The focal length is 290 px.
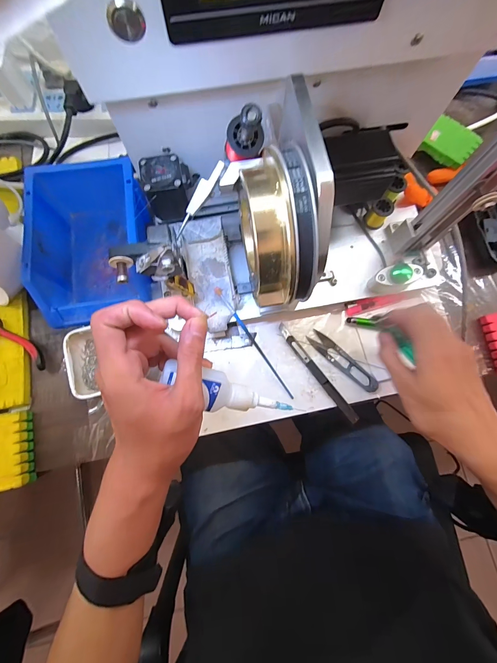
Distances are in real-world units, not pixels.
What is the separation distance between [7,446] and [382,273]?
47.2 centimetres

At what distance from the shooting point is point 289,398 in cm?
35.9

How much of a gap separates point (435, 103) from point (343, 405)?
34.6 centimetres

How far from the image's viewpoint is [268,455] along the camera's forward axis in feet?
1.606

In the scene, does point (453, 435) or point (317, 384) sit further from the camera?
point (317, 384)

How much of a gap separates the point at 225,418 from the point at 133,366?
19.4 centimetres

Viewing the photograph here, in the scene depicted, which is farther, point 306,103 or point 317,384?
point 317,384

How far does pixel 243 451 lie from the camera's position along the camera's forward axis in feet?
1.542

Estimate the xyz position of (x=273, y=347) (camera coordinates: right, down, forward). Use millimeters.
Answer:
(33, 21, 374)

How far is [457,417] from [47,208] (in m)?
0.483

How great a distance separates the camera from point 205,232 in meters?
0.358

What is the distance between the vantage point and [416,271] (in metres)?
0.354

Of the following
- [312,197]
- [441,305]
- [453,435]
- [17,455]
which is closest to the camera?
[312,197]

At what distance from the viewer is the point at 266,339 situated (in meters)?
0.376

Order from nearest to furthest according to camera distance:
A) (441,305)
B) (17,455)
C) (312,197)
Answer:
(312,197) < (17,455) < (441,305)

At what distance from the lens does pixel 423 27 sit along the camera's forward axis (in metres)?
0.209

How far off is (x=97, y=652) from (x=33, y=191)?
42.8 cm

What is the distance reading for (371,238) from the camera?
388 mm

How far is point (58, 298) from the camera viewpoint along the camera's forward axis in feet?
1.134

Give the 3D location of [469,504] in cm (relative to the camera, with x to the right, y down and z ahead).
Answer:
(21.5, 16.9, 28.4)

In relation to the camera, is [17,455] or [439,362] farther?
[17,455]

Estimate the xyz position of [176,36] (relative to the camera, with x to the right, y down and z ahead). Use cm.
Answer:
(-4.5, -18.4, 18.2)
